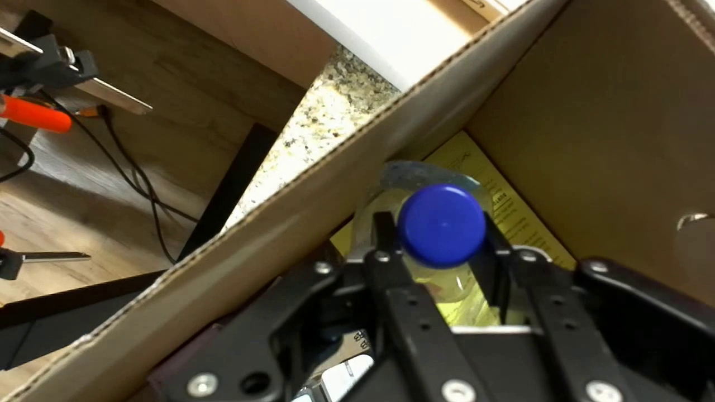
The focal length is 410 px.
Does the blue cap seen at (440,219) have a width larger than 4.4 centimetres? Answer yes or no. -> No
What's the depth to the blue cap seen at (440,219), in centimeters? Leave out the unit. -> 14.7
